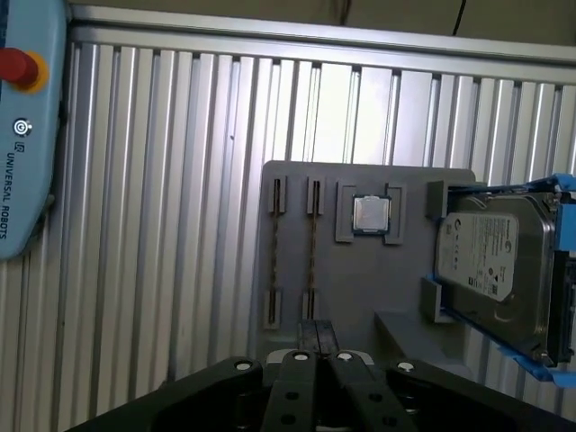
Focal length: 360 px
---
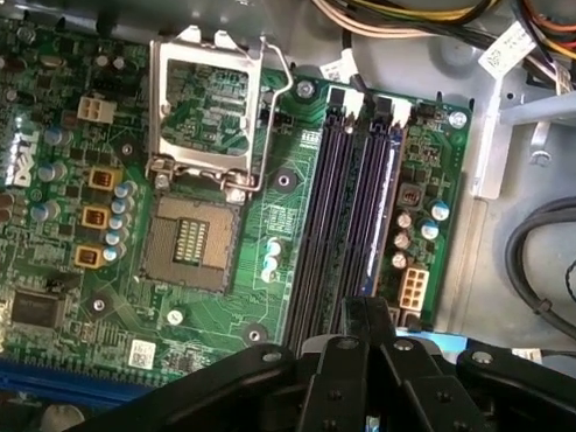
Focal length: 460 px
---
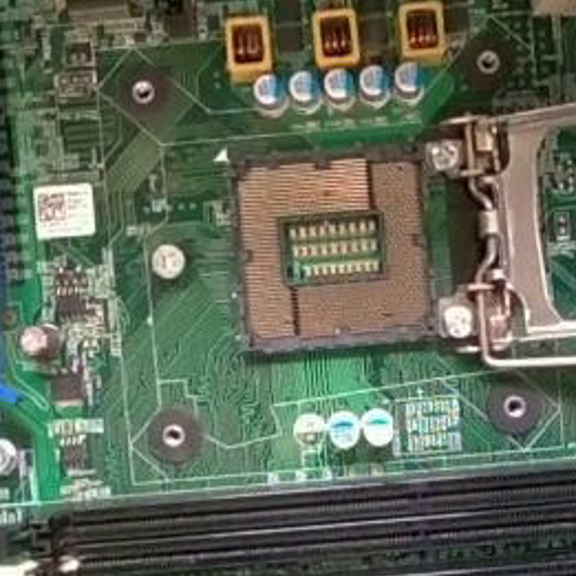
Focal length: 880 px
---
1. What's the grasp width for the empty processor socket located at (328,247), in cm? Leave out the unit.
3.9
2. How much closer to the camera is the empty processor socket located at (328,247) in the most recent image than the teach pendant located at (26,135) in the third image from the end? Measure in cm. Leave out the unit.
12.9
